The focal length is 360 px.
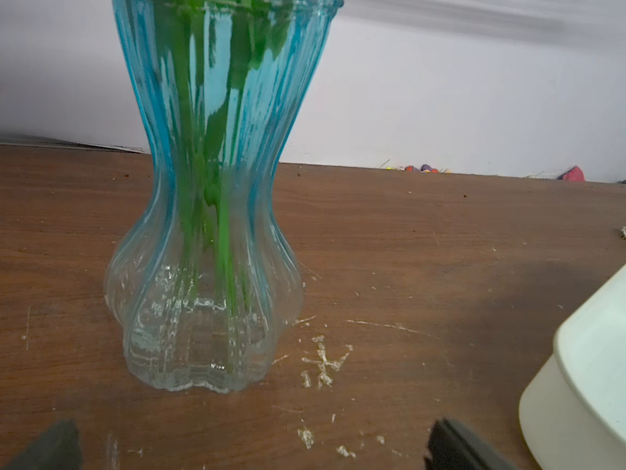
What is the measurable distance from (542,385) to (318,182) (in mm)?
281

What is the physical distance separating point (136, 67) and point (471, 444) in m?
0.144

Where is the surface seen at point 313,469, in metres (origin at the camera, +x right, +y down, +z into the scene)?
(-0.002, 0.117, 0.197)

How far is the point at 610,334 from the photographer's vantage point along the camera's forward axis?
347mm

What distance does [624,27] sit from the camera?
537mm

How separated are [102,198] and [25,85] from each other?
169 mm

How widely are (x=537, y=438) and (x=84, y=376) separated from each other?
26.4 centimetres

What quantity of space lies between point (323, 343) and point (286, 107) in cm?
17.0

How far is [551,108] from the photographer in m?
0.574

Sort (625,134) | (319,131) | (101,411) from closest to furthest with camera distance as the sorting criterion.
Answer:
(101,411), (319,131), (625,134)

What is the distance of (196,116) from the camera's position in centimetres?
12.5

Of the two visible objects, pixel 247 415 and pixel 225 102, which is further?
pixel 247 415

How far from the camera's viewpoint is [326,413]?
0.224 m

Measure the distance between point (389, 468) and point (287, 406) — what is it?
0.202 feet

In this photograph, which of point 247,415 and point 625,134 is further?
point 625,134

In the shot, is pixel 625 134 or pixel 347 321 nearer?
pixel 347 321

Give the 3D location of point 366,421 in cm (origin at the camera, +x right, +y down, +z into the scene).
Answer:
(2.9, 10.4, 22.7)

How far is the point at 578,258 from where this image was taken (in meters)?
0.438

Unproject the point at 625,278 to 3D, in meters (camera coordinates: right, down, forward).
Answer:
(0.224, 0.030, 0.312)

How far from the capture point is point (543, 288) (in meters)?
0.380

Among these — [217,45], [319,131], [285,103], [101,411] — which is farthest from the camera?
[319,131]

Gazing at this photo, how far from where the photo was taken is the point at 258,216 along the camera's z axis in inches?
6.71

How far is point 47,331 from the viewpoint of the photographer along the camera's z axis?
208 millimetres
